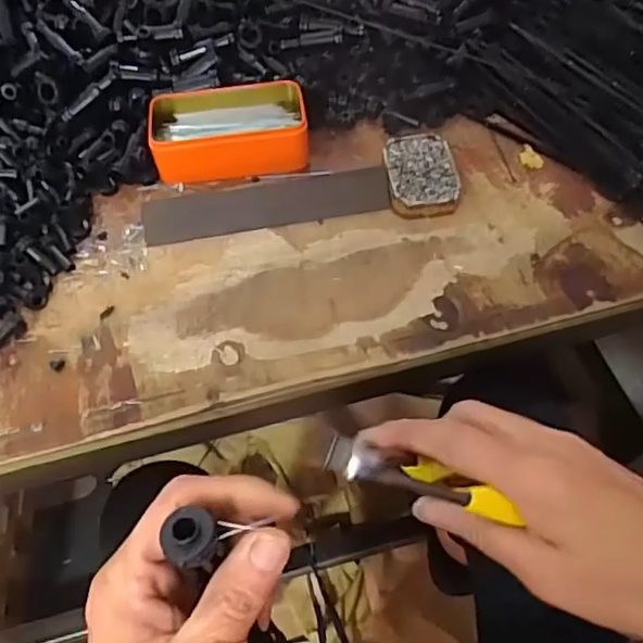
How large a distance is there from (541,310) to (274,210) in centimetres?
24.1

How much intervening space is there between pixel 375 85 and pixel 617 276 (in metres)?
0.302

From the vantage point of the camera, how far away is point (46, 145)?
1.842 feet

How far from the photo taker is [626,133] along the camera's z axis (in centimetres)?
56.3

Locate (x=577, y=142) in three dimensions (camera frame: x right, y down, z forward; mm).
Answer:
(233, -163, 562)

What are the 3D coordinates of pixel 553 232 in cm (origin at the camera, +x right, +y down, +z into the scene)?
(19.7, -7.5, 52.3)

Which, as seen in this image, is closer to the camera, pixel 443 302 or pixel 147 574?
pixel 147 574

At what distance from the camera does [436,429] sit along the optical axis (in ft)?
0.915

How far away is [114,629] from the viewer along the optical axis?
223 mm

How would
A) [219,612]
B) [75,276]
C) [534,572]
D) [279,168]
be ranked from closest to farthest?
[219,612]
[534,572]
[75,276]
[279,168]

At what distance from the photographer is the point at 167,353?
18.72 inches

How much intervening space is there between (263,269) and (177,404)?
0.137 metres

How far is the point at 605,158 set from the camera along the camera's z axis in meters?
0.549

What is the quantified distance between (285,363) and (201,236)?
0.509 ft

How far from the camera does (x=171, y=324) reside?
1.615 ft

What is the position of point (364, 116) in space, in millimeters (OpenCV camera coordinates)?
(43, -204, 613)

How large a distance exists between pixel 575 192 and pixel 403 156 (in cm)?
15.4

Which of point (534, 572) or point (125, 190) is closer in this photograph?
point (534, 572)

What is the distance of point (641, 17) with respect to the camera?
58.3 cm

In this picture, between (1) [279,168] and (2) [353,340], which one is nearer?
(2) [353,340]

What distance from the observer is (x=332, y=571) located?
1023mm

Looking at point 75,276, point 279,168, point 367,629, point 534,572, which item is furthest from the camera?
point 367,629

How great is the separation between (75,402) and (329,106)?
0.362 m
